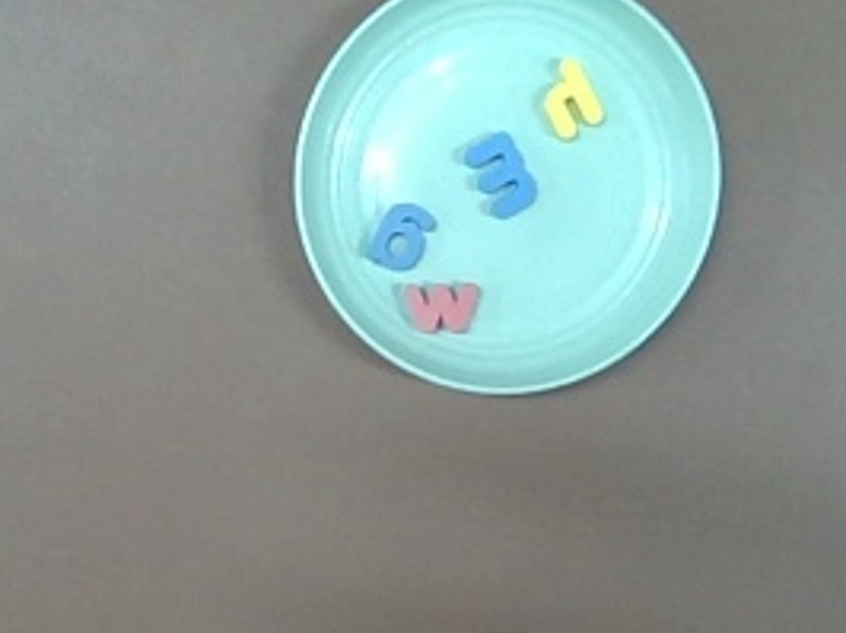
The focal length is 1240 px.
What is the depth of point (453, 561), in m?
0.64
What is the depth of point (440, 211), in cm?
60.0
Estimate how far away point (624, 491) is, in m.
0.63
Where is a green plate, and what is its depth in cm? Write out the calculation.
Pixel: (386, 138)
Endpoints: (294, 179), (723, 179)
Span in pixels = 723 − 294 = 429 px
True span ≈ 20.2 cm
Distance from the camera = focal length × true span / span in pixels = 1240 × 20.2 / 429 = 58.4 cm
